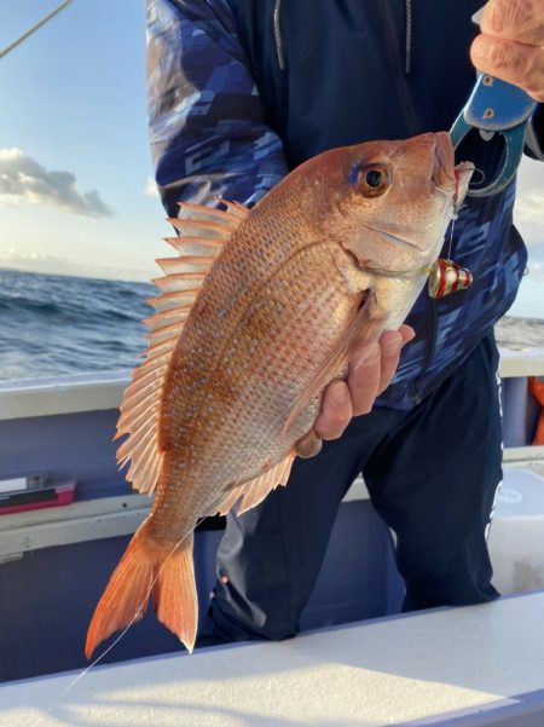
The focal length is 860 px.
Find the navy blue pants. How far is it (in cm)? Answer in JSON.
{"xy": [403, 489], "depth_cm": 102.5}
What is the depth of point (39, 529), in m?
1.17
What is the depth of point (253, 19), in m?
0.89
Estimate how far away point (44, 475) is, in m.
1.20
